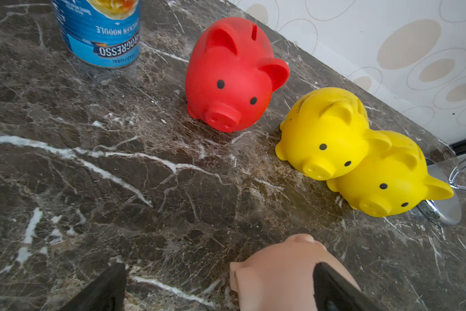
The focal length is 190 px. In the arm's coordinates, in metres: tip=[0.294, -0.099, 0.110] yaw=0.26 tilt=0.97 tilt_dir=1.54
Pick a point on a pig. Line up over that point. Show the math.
Pig: at (390, 182)
Spot straight below the gripper: (177, 268)
Offset right in the image ≈ 0.233 m
Offset up in the image ≈ 0.087 m
Image right, in the arm's axes = (cos(yaw), sin(yaw)) = (cos(0.26), sin(0.26)) = (0.966, 0.257)
Image up, in the arm's axes = (-sin(yaw), cos(yaw)) = (-0.257, 0.966)
Move = offset right * image right + offset up * image up = 0.233 * (0.966, 0.257) + 0.087 * (-0.257, 0.966) = (0.203, 0.144) m
New position = tip + move = (0.294, -0.099) + (0.203, 0.144) = (0.497, 0.045) m
Distance to move = sqrt(0.203^2 + 0.144^2) = 0.249 m
Lined up before the move (within 0.02 m)? 0.249 >= 0.02, so no
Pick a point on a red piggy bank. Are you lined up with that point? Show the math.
Red piggy bank: at (236, 72)
Spot straight below the gripper: (177, 268)
Offset right in the image ≈ 0.021 m
Offset up in the image ≈ 0.153 m
Image right, in the arm's axes = (cos(yaw), sin(yaw)) = (cos(0.26), sin(0.26)) = (0.966, 0.257)
Image up, in the arm's axes = (-sin(yaw), cos(yaw)) = (-0.257, 0.966)
Move = offset right * image right + offset up * image up = 0.021 * (0.966, 0.257) + 0.153 * (-0.257, 0.966) = (-0.019, 0.153) m
New position = tip + move = (0.294, -0.099) + (-0.019, 0.153) = (0.275, 0.054) m
Distance to move = sqrt((-0.019)^2 + 0.153^2) = 0.154 m
Lined up (within 0.02 m)? 0.154 >= 0.02, so no
